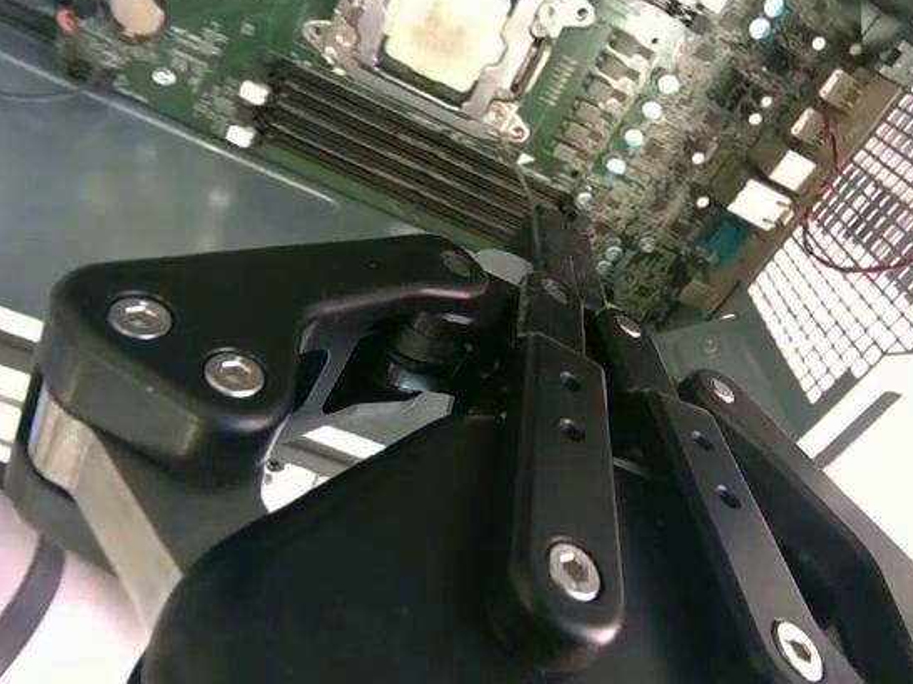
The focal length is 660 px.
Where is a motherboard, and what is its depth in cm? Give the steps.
Location: (460, 56)
Edge pixels: (142, 102), (856, 102)
Size in the image = 856 - 142 = 714 px
Physical size ~ 30.6 cm
Distance from the camera = focal length * physical size / size in the image = 660 * 30.6 / 714 = 28.3 cm
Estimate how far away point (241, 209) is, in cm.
27.2
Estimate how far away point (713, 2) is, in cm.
25.0
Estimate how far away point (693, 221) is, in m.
0.319
